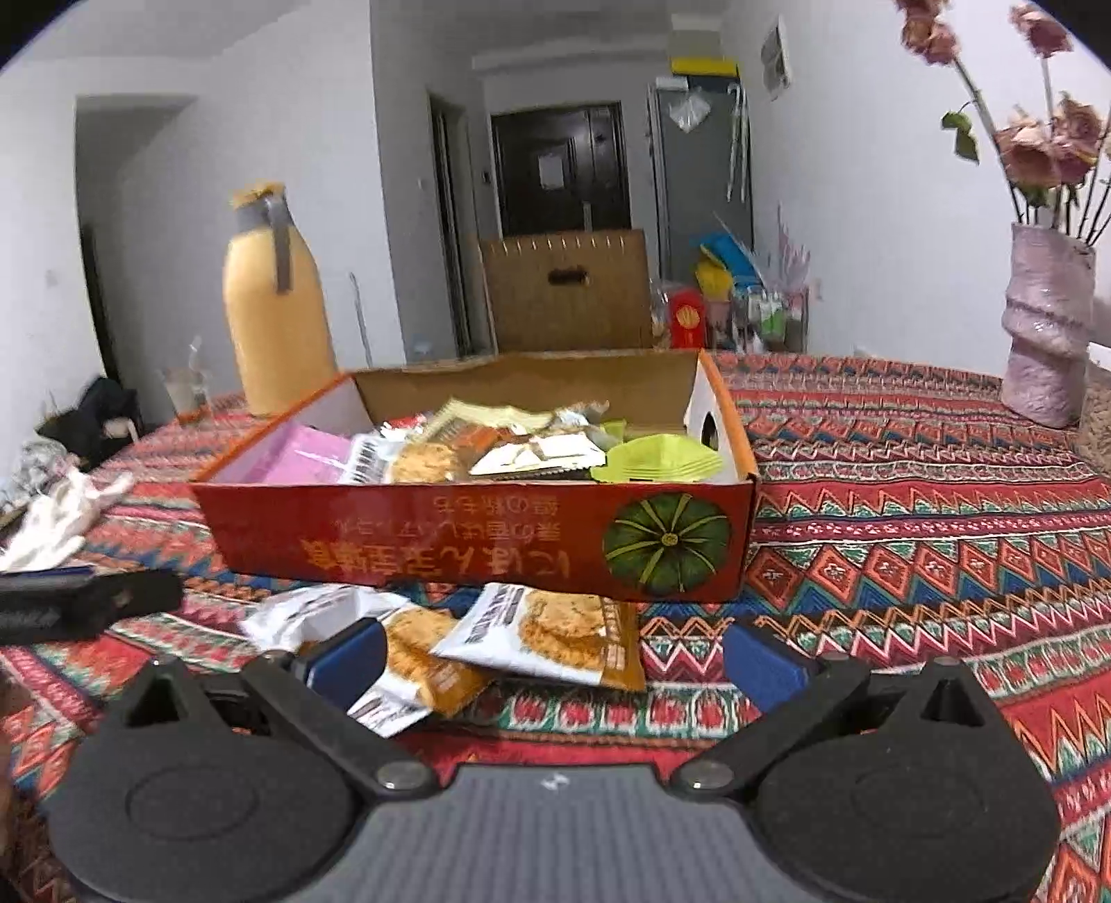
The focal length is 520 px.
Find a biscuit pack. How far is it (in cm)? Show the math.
Position in the image: (564, 638)
Edge pixels: (454, 622), (638, 646)
Apparent span = sqrt((638 - 454)^2 + (646 - 622)^2) = 186 px
Real span: about 8.1 cm
Distance = focal length * real span / apparent span = 520 * 8.1 / 186 = 22.6 cm
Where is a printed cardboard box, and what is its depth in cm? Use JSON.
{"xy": [630, 540], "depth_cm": 23.2}
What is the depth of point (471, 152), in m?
3.504
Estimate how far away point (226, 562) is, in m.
0.296
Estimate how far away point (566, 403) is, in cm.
44.0
